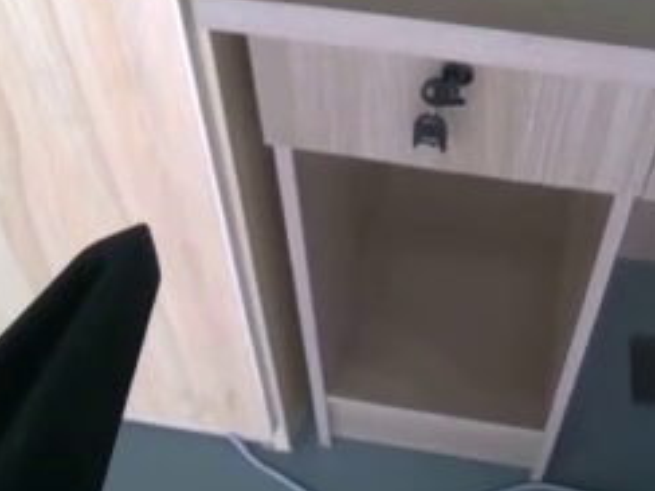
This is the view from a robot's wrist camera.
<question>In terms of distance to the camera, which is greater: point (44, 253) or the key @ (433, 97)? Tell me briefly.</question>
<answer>Farther: point (44, 253)</answer>
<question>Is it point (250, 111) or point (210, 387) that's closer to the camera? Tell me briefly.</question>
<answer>It's point (250, 111).</answer>
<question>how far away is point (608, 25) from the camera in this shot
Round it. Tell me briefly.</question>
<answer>Approximately 55 cm.</answer>
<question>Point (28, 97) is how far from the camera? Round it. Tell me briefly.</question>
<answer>Looks like 70 cm.</answer>
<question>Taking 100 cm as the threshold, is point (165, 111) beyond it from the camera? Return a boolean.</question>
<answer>False</answer>
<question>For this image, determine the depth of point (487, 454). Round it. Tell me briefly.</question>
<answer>About 110 cm from the camera.</answer>
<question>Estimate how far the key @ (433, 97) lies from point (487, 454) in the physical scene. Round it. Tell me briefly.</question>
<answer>It's about 64 cm.</answer>
